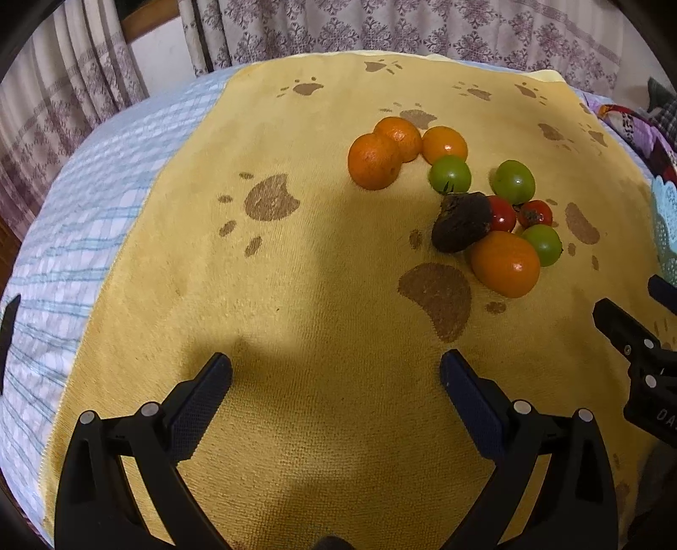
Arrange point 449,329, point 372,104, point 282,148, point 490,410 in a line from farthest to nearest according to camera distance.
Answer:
1. point 372,104
2. point 282,148
3. point 449,329
4. point 490,410

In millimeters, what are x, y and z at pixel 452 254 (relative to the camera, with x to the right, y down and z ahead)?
(67, -14, 139)

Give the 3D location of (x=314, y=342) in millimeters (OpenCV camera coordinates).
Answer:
(-10, 29, 119)

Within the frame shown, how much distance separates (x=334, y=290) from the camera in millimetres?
131

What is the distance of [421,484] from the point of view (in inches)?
3.19

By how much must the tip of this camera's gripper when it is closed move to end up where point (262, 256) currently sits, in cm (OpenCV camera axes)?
(-4.1, -4.8, 1.1)

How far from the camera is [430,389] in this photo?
0.105m

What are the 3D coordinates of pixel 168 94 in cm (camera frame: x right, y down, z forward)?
(-35.5, -39.2, 36.0)

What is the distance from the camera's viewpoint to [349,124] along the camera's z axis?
207 mm

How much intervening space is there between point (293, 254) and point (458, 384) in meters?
0.104

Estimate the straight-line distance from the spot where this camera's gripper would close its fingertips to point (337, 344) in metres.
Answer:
0.013

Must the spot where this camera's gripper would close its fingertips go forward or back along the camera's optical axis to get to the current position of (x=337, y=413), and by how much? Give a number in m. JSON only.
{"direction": "back", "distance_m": 0.028}

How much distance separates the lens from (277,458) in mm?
91

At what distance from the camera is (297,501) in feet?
0.261

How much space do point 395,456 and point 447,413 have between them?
3.0 centimetres

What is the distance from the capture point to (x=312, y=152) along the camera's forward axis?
0.186m

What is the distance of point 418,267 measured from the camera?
0.136m

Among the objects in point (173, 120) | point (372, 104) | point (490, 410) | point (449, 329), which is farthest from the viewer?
point (173, 120)

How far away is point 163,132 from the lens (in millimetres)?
275

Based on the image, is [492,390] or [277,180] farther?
[277,180]

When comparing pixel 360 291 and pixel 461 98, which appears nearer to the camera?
pixel 360 291

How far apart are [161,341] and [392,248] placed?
141mm

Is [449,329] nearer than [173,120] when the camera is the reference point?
Yes

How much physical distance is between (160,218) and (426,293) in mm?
194

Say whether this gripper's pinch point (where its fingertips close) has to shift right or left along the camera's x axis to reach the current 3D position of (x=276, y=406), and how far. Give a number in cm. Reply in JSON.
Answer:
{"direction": "left", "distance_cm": 2.6}

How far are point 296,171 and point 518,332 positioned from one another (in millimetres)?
175

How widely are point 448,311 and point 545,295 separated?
7.0cm
